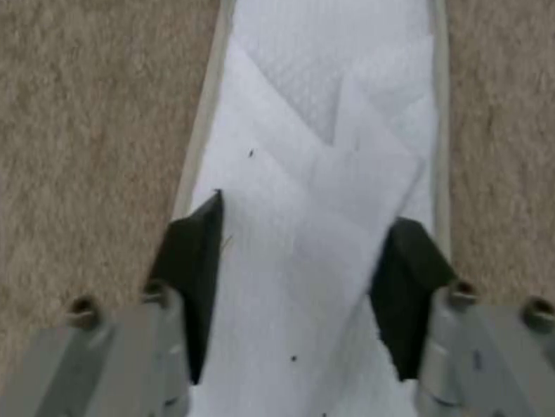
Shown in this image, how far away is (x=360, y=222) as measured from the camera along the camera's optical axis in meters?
0.122

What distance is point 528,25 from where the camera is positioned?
0.128 metres

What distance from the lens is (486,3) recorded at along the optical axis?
0.130 meters

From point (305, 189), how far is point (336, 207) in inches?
0.48

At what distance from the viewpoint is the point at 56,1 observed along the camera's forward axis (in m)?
0.131

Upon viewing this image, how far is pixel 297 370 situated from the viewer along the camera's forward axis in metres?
0.120

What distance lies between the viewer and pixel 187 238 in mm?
96

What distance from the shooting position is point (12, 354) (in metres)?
0.121

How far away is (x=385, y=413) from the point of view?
4.77 inches

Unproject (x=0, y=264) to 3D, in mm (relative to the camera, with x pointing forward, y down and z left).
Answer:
(122, 16, 105)

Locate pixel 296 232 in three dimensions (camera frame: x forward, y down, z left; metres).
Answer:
(0.128, 0.007, -0.007)

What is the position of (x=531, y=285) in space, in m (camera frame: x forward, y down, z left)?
(0.127, 0.021, -0.092)

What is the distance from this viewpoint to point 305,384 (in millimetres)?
119

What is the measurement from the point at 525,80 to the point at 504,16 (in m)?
0.019
